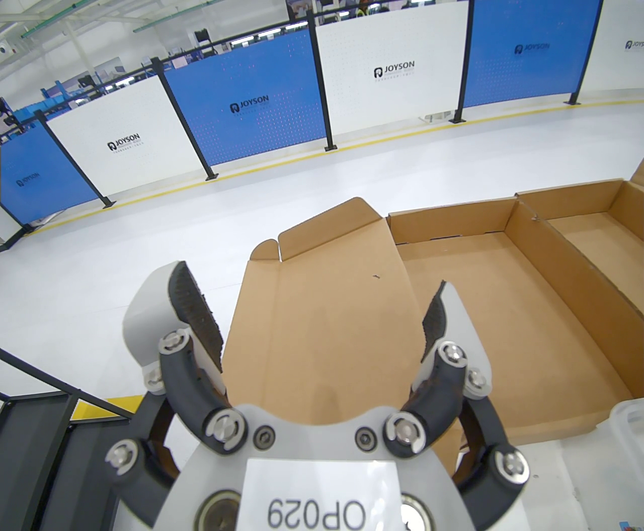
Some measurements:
Guess how far pixel <348, 127> is from the lens. Answer in centimeters. Just the number.
253.3

Which has more distance from the camera: pixel <308, 348> or pixel <290, 265>?
pixel <290, 265>

Camera distance of pixel <260, 382> (centimeters)? Just the number.
28.9

What's the depth to pixel <102, 393> (centimeters)? Just the number.
111.6

